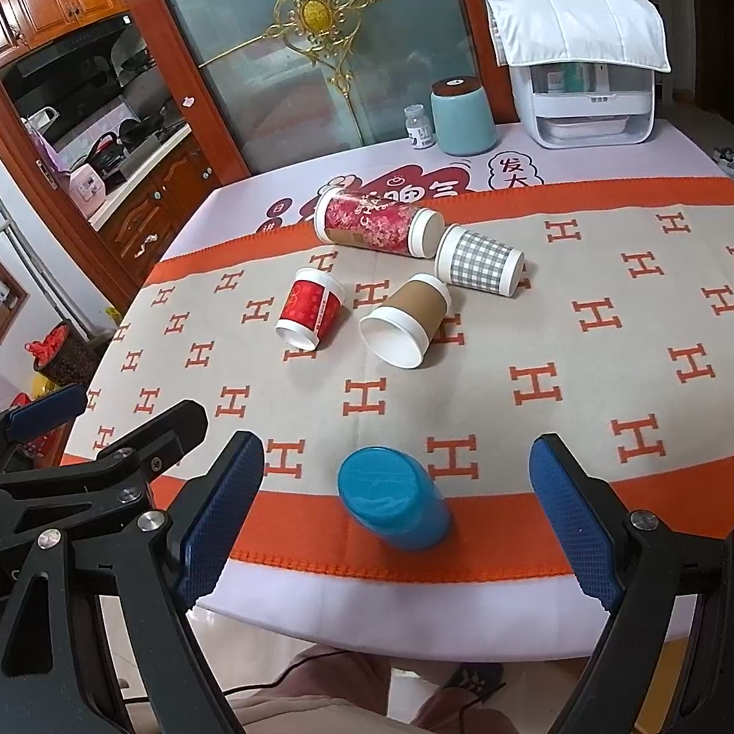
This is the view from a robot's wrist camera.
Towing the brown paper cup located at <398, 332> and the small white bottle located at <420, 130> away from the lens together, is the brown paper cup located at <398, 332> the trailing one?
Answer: Yes.
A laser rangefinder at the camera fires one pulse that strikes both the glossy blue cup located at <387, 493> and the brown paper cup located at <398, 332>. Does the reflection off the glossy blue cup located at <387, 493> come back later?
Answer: No.
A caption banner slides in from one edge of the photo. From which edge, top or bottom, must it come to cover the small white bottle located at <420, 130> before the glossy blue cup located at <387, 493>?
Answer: Top.
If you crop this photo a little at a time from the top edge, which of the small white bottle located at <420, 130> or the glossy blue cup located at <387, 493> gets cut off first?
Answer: The small white bottle.
